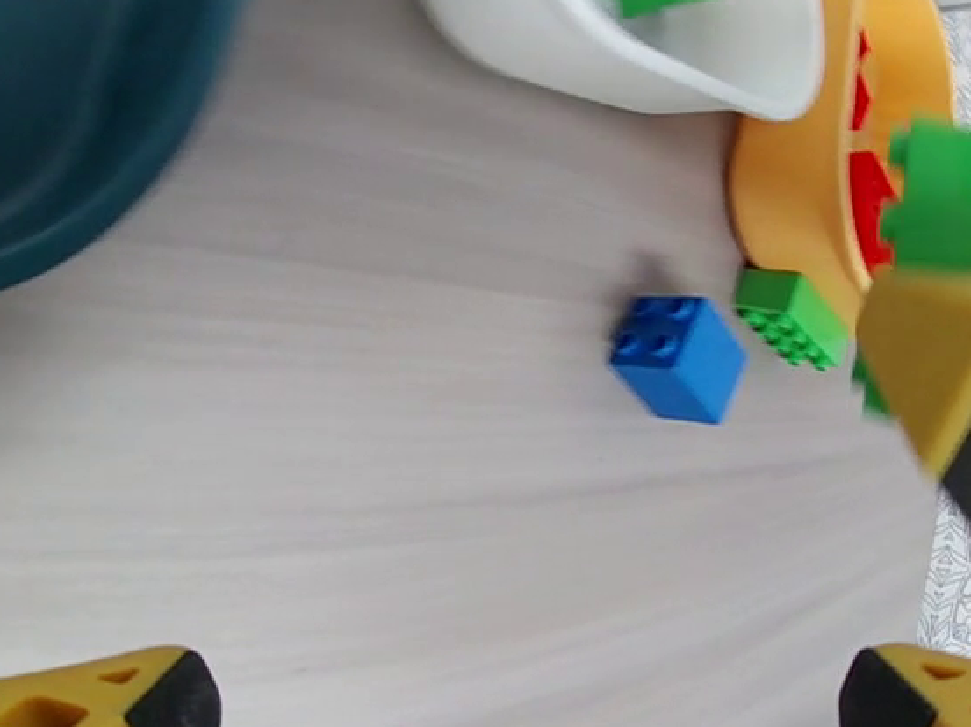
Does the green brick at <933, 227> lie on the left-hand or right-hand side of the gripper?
right
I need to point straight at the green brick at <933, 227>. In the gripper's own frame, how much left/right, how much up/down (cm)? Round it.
right: 8 centimetres, then up: 5 centimetres
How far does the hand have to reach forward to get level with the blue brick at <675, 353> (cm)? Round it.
17 centimetres
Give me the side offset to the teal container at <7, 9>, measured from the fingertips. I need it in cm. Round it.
left: 12 centimetres
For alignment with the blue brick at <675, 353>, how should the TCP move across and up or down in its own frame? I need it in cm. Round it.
right: 6 centimetres, then down: 3 centimetres
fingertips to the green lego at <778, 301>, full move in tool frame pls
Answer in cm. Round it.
right: 12 centimetres, then down: 4 centimetres, then forward: 23 centimetres
